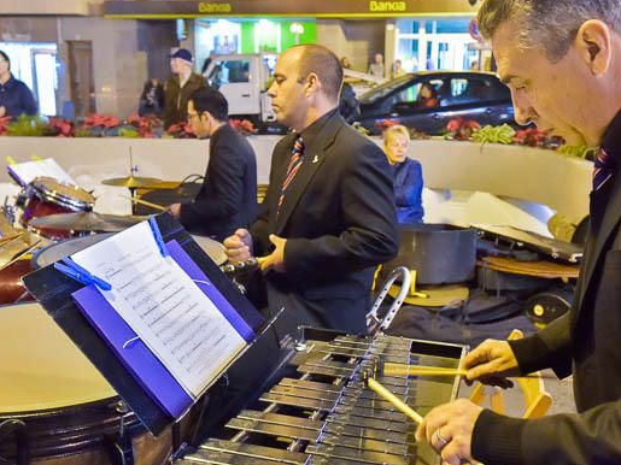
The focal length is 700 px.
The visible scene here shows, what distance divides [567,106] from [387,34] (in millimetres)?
16355

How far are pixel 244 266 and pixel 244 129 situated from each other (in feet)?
18.2

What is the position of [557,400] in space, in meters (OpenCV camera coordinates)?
(1.41, 0.96, 3.93)

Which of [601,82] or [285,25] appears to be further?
[285,25]

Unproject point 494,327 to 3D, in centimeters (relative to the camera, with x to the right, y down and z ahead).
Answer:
(130, 67, 490)

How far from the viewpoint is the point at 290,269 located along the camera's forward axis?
2.57 metres

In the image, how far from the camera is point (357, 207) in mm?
2561

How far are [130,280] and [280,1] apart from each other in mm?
16114

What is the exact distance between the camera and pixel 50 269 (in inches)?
48.6

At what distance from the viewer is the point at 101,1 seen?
17.8m

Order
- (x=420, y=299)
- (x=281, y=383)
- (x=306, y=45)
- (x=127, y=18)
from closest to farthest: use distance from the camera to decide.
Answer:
(x=281, y=383) → (x=306, y=45) → (x=420, y=299) → (x=127, y=18)

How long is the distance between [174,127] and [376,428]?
663 centimetres

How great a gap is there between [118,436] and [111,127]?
266 inches

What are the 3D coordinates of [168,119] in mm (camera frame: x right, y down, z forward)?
(-1573, -1248, 7878)

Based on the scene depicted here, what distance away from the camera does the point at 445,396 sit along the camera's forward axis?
1.57 meters

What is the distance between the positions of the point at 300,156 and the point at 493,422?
1783 millimetres

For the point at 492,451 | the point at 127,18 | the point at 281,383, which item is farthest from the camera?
the point at 127,18

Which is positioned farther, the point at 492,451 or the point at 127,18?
the point at 127,18

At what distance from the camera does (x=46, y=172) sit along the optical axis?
4.68 meters

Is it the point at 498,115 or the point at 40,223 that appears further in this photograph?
the point at 498,115

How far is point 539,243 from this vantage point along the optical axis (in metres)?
5.02

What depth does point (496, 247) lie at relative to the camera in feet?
17.9

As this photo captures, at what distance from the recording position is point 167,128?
7798 mm
